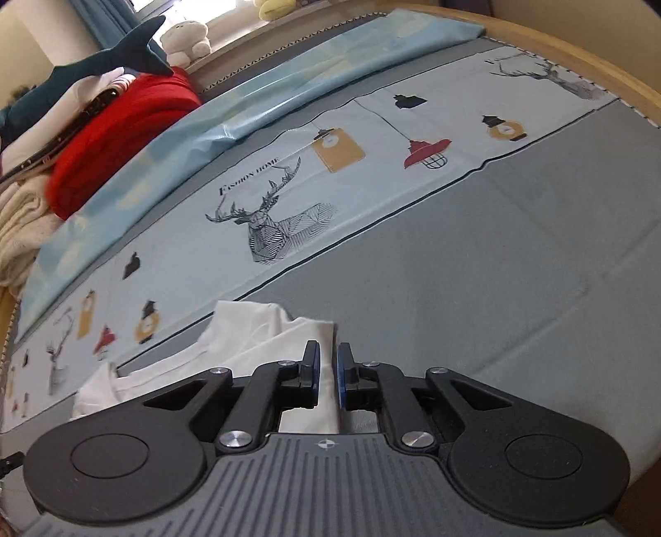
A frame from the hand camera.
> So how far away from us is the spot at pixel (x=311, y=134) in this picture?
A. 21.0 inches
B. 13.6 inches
A
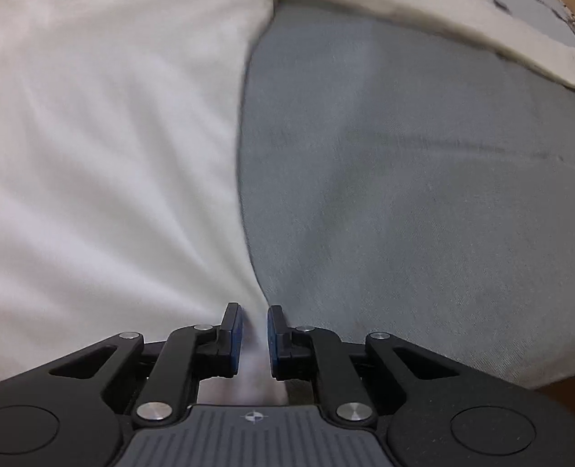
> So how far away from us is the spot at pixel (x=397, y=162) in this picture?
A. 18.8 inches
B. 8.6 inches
B
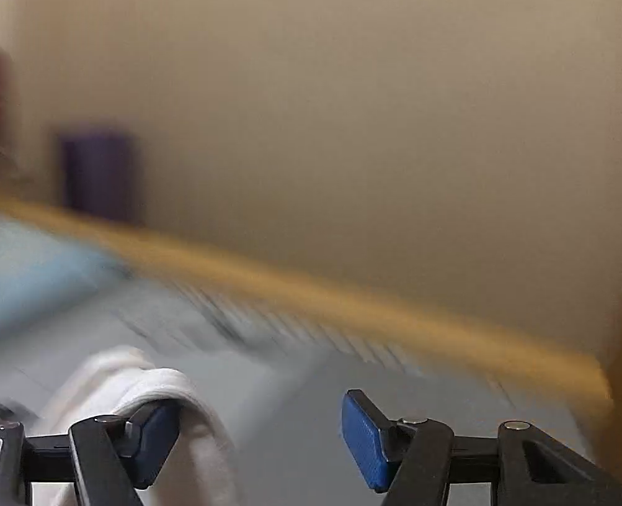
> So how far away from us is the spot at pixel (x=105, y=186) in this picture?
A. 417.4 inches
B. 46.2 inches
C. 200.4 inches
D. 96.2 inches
B
